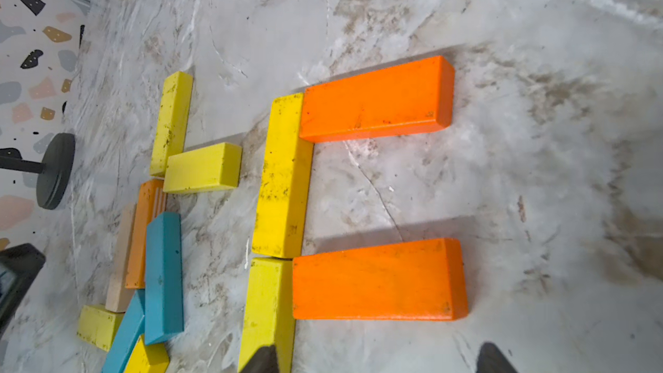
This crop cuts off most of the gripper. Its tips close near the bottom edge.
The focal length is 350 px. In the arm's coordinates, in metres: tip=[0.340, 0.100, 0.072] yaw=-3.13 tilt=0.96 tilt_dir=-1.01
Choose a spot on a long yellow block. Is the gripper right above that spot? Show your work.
Long yellow block: at (281, 211)
Spot straight below the gripper: (465, 340)
Offset right in the picture ≈ -0.099 m
Offset up in the picture ≈ 0.055 m
Picture right, in the arm's axes = (cos(yaw), sin(yaw)) = (cos(-3.13), sin(-3.13)) = (-1.000, -0.012)
Picture up, in the arm's axes = (-sin(yaw), cos(yaw)) = (0.012, -1.000)
Move = offset right × picture right + offset up × picture up = -0.099 × (-1.000, -0.012) + 0.055 × (0.012, -1.000) = (0.100, -0.054) m
Target = tip + move = (0.340, 0.100) + (0.100, -0.054) = (0.440, 0.046) m
Length of the move = √(0.100² + (-0.054)²) = 0.114 m
Lined up (within 0.02 m)? 0.114 ≥ 0.02, so no
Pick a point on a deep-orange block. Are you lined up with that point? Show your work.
Deep-orange block: at (403, 281)
Spot straight below the gripper: (465, 340)
Offset right in the picture ≈ -0.020 m
Offset up in the picture ≈ 0.020 m
Picture right, in the arm's axes = (cos(yaw), sin(yaw)) = (cos(-3.13), sin(-3.13)) = (-1.000, -0.012)
Picture up, in the arm's axes = (-sin(yaw), cos(yaw)) = (0.012, -1.000)
Move = offset right × picture right + offset up × picture up = -0.020 × (-1.000, -0.012) + 0.020 × (0.012, -1.000) = (0.020, -0.020) m
Target = tip + move = (0.340, 0.100) + (0.020, -0.020) = (0.360, 0.080) m
Length of the move = √(0.020² + (-0.020)²) = 0.028 m
Lined up (within 0.02 m)? 0.028 ≥ 0.02, so no
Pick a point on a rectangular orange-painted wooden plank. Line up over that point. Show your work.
Rectangular orange-painted wooden plank: at (151, 207)
Spot straight below the gripper: (465, 340)
Offset right in the picture ≈ -0.280 m
Offset up in the picture ≈ 0.076 m
Picture right, in the arm's axes = (cos(yaw), sin(yaw)) = (cos(-3.13), sin(-3.13)) = (-1.000, -0.012)
Picture up, in the arm's axes = (-sin(yaw), cos(yaw)) = (0.012, -1.000)
Move = offset right × picture right + offset up × picture up = -0.280 × (-1.000, -0.012) + 0.076 × (0.012, -1.000) = (0.281, -0.073) m
Target = tip + move = (0.340, 0.100) + (0.281, -0.073) = (0.621, 0.027) m
Length of the move = √(0.281² + (-0.073)²) = 0.290 m
Lined up to begin with (within 0.02 m)? 0.290 ≥ 0.02, so no
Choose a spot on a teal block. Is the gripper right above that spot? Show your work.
Teal block: at (165, 299)
Spot straight below the gripper: (465, 340)
Offset right in the picture ≈ -0.229 m
Offset up in the picture ≈ 0.008 m
Picture right, in the arm's axes = (cos(yaw), sin(yaw)) = (cos(-3.13), sin(-3.13)) = (-1.000, -0.012)
Picture up, in the arm's axes = (-sin(yaw), cos(yaw)) = (0.012, -1.000)
Move = offset right × picture right + offset up × picture up = -0.229 × (-1.000, -0.012) + 0.008 × (0.012, -1.000) = (0.229, -0.005) m
Target = tip + move = (0.340, 0.100) + (0.229, -0.005) = (0.569, 0.095) m
Length of the move = √(0.229² + (-0.005)²) = 0.229 m
Lined up (within 0.02 m)? 0.229 ≥ 0.02, so no
